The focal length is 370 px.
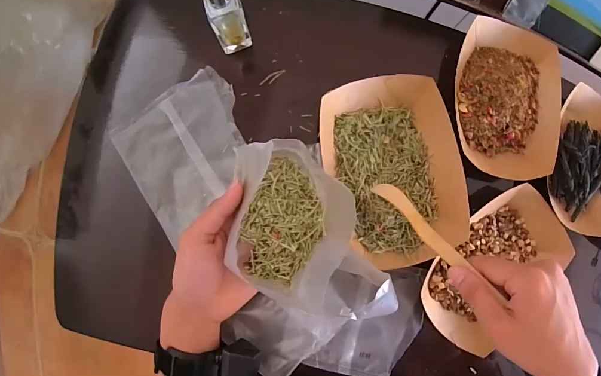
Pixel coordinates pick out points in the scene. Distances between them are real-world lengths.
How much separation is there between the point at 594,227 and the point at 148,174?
47.6 cm

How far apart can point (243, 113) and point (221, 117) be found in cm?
2.1

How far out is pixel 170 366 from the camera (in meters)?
0.290

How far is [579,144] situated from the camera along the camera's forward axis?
12.93 inches

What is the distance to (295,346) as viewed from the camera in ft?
1.064

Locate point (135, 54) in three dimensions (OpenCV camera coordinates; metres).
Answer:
(-0.959, -0.799, 1.858)

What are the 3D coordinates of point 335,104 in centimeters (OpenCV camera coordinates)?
(2.9, -7.6, 32.9)

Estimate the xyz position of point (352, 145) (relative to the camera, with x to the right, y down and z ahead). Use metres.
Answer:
(0.046, -0.039, 0.334)

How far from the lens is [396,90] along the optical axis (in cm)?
33.3

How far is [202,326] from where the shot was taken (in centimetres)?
30.0

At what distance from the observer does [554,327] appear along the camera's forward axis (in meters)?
0.193

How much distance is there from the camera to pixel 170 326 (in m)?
0.297

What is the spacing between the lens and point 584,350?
0.617 feet

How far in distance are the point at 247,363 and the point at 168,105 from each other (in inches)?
9.97

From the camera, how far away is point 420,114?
34.0 centimetres
